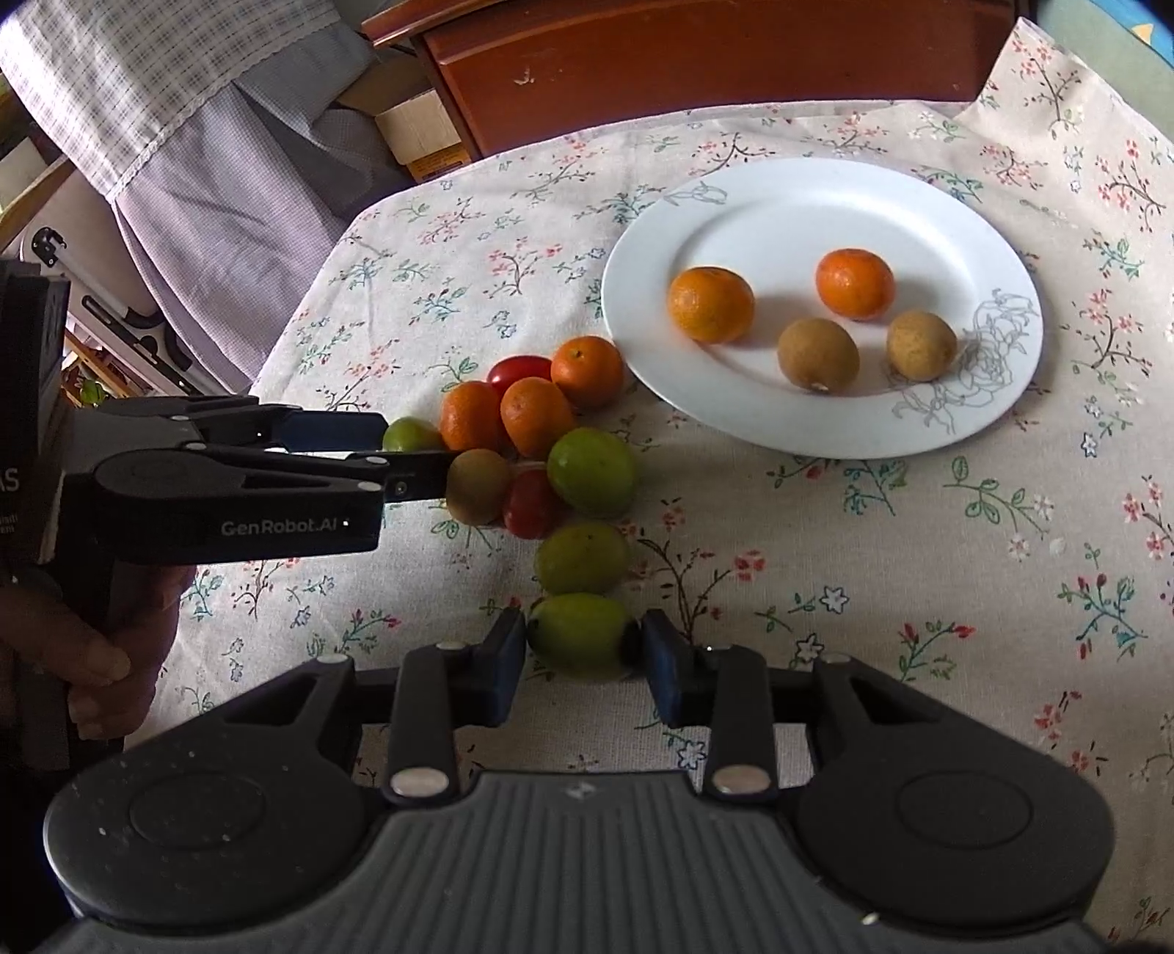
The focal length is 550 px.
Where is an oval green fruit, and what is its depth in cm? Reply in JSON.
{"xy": [585, 558], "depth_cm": 17.2}
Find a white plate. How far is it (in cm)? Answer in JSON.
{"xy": [760, 220], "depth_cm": 25.0}
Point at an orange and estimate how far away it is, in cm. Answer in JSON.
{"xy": [711, 303], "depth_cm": 19.6}
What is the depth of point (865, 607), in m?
0.152
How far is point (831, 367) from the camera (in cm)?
17.4
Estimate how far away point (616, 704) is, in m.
0.161
